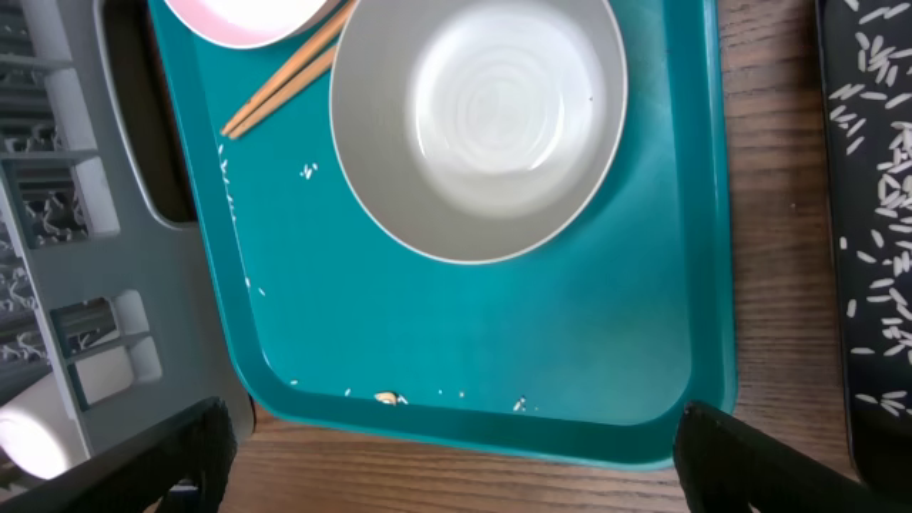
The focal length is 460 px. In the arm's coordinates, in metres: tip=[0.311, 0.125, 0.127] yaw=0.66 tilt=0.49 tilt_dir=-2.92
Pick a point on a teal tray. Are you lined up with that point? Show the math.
Teal tray: at (584, 327)
Where the gripper would land: (579, 272)
Gap right in the picture ~ 0.004 m
Gap up in the picture ~ -0.026 m
Picture right, in the arm's axes = (cos(yaw), sin(yaw)) = (cos(0.66), sin(0.66)) = (0.790, 0.613)
Picture up, in the arm's axes = (-sin(yaw), cos(yaw)) = (-0.613, 0.790)
Move = gap right * picture right + gap up * picture up = 0.004 * (0.790, 0.613) + (-0.026) * (-0.613, 0.790) = (0.019, -0.018) m
Goal = tip + move = (0.311, 0.125) + (0.019, -0.018) = (0.330, 0.107) m
Distance to move = sqrt(0.019**2 + (-0.018)**2) = 0.026 m
Lined up (within 0.02 m)? 0.026 >= 0.02, so no
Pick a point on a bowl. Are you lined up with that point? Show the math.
Bowl: at (479, 86)
Where the gripper would land: (579, 272)
Gap right in the picture ~ -0.050 m
Gap up in the picture ~ 0.083 m
Picture right, in the arm's axes = (cos(yaw), sin(yaw)) = (cos(0.66), sin(0.66)) = (0.790, 0.613)
Picture up, in the arm's axes = (-sin(yaw), cos(yaw)) = (-0.613, 0.790)
Move = gap right * picture right + gap up * picture up = -0.050 * (0.790, 0.613) + 0.083 * (-0.613, 0.790) = (-0.090, 0.035) m
Goal = tip + move = (0.311, 0.125) + (-0.090, 0.035) = (0.221, 0.160) m
Distance to move = sqrt((-0.090)**2 + 0.035**2) = 0.097 m
Lined up (within 0.02 m)? 0.097 >= 0.02, so no
